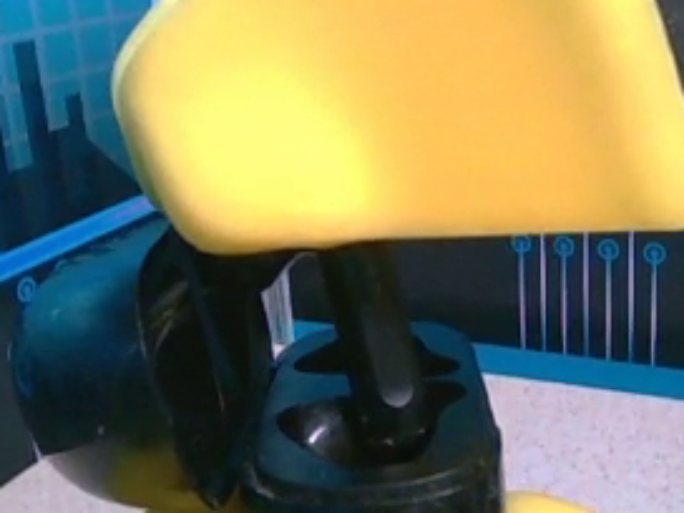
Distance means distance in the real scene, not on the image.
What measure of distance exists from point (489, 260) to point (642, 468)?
24.8cm

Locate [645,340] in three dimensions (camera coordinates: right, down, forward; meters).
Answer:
(0.248, 0.068, 0.797)

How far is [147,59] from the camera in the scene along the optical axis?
0.068 meters

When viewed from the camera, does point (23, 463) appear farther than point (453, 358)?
Yes

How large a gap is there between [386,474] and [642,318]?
0.763 meters

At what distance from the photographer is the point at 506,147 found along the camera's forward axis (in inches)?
2.53

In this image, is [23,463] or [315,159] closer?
[315,159]

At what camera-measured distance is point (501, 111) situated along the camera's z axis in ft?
0.208

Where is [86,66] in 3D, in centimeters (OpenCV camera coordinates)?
(-19.1, -14.3, 73.3)

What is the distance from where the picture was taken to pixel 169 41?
0.067 m

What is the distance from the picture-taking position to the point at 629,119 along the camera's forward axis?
2.43 inches

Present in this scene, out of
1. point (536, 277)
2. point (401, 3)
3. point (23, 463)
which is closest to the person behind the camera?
point (401, 3)

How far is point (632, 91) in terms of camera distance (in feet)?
0.200

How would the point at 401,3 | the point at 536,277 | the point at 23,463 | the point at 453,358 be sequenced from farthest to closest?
1. the point at 536,277
2. the point at 23,463
3. the point at 453,358
4. the point at 401,3

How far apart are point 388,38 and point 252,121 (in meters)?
0.011

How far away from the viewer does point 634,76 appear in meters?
0.060

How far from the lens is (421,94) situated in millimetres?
64

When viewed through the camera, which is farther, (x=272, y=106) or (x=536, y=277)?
(x=536, y=277)

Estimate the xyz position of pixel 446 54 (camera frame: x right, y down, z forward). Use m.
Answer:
(0.007, -0.013, 0.062)

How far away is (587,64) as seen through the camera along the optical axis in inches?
2.38

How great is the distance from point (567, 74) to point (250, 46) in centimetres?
2.1

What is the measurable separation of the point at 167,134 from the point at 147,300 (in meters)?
0.014

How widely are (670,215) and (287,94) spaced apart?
0.088 feet
